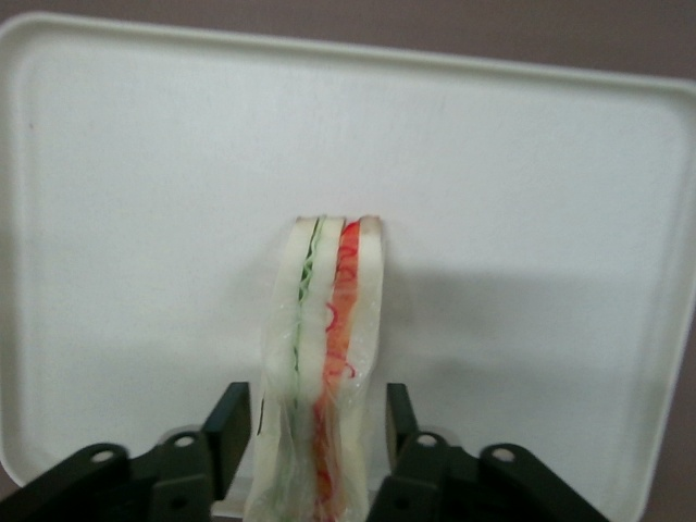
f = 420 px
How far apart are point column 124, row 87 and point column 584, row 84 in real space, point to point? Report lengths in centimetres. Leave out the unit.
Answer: 23.8
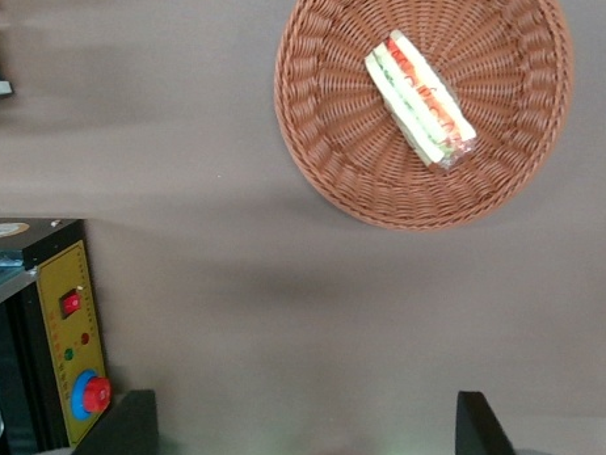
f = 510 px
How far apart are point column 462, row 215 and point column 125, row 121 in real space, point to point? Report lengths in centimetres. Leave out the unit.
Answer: 39.2
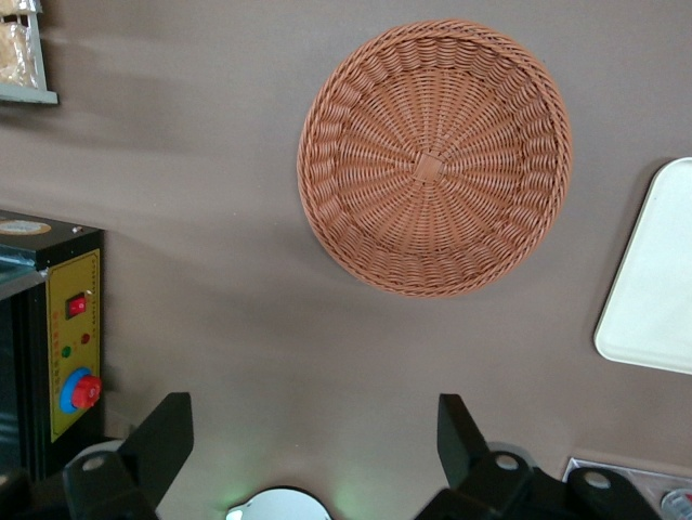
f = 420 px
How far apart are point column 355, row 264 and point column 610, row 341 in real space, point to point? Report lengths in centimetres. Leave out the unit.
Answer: 36.2
